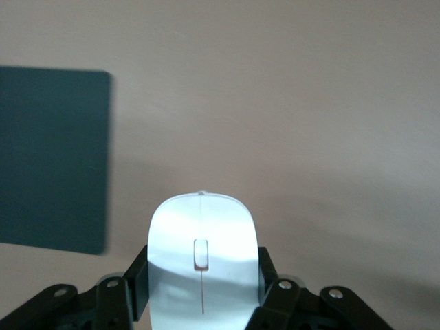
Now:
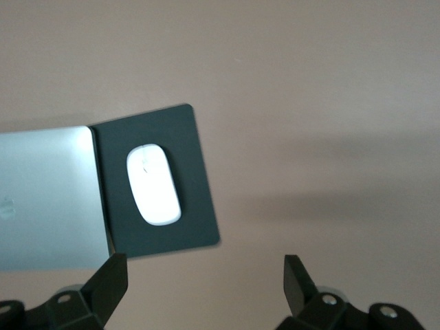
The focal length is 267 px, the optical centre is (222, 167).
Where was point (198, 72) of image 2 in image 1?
[130, 37]
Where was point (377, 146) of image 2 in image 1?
[326, 190]
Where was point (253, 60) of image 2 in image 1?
[200, 39]
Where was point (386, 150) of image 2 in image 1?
[337, 198]
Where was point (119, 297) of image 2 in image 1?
on the gripper
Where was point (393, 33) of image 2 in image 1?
[382, 53]
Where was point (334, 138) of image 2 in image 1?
[275, 165]
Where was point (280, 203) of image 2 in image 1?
hidden
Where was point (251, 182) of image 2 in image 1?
[160, 191]
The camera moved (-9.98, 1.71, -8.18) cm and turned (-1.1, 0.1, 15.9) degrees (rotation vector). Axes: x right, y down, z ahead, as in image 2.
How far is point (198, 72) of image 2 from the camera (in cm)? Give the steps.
In image 1: (130, 37)
Lens distortion: small
Without the rotation = (130, 37) rotated by (1.1, -0.1, -15.9) degrees = (96, 61)
Shift in x = 96 - 198 = -102 px
Pixels from centre = 96 - 222 = -126 px
Depth = (focal length * move right - pixels from centre * move ahead) / shift = (267 * (-9.98) - (-126) * (-8.18)) / (-102) = (-2664.66 - 1030.68) / (-102) = -3695.34 / (-102) = 36.2 cm
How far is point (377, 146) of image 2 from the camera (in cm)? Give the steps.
In image 1: (326, 190)
Lens distortion: small
Without the rotation = (326, 190) rotated by (1.1, -0.1, -15.9) degrees = (327, 156)
Shift in x = 327 - 377 = -50 px
Pixels from centre = 327 - 222 = 105 px
Depth = (focal length * move right - pixels from centre * move ahead) / shift = (267 * (-9.98) - 105 * (-8.18)) / (-50) = (-2664.66 - (-858.9)) / (-50) = -1805.76 / (-50) = 36.1 cm
